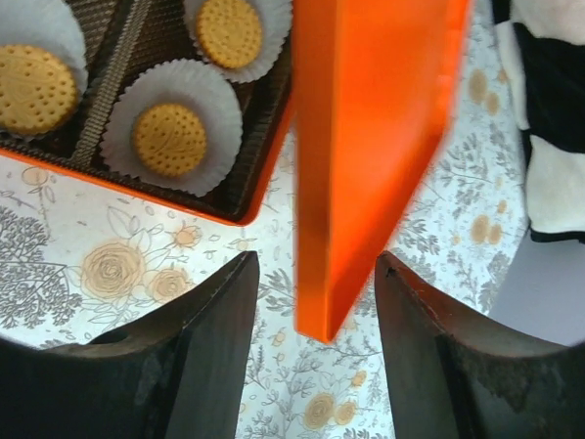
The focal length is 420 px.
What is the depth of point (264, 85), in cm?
31.3
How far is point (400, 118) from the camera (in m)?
0.288
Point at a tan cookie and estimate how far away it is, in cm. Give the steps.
Pixel: (23, 86)
Edges: (23, 45), (23, 134)
Size in pixels = 134 − 45 = 89 px
Physical size ≈ 4.8 cm
Depth = focal length × physical size ÷ size in pixels = 420 × 4.8 ÷ 89 = 22.7 cm
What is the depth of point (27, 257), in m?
0.256
